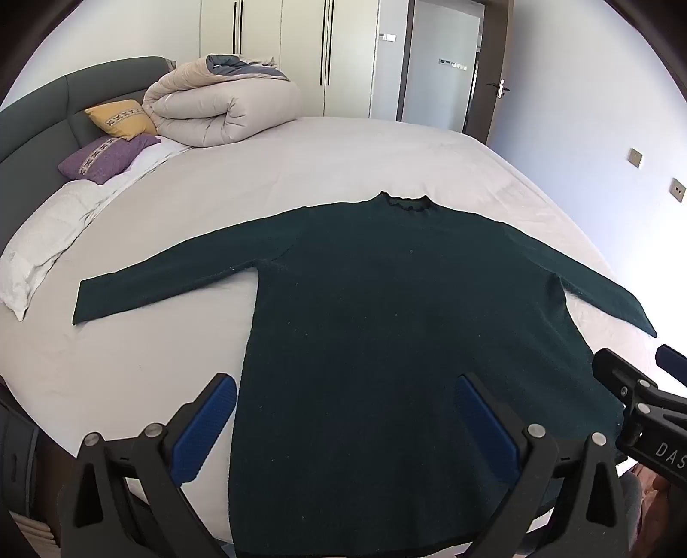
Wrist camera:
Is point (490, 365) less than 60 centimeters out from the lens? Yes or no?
Yes
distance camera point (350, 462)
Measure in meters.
0.182 meters
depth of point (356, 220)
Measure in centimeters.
43.6 centimeters
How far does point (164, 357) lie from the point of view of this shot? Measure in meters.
0.255 meters
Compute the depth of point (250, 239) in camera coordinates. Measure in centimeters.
40.8 centimeters
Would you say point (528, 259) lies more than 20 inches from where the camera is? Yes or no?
No
